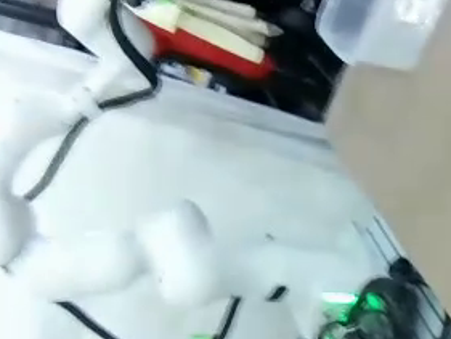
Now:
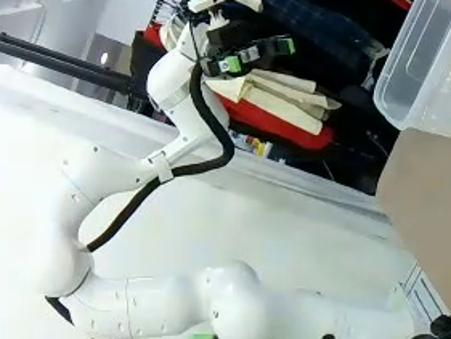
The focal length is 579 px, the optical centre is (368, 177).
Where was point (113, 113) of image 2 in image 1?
[45, 51]
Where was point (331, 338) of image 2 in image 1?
[286, 289]
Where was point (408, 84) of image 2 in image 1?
[355, 12]
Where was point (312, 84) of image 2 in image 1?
[250, 9]
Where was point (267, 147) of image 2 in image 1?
[206, 76]
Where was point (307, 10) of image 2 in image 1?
out of view
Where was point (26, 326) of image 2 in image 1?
out of view
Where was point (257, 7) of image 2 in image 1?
out of view
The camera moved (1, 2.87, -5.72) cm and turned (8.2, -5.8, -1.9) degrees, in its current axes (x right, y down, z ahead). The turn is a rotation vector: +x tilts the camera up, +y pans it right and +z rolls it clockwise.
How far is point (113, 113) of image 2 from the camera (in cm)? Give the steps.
In image 1: (45, 51)
Lens distortion: too large to triangulate
Depth ≈ 218.4 cm
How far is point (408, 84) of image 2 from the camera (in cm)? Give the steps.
In image 1: (355, 12)
Lens distortion: too large to triangulate
Depth ≈ 102.3 cm
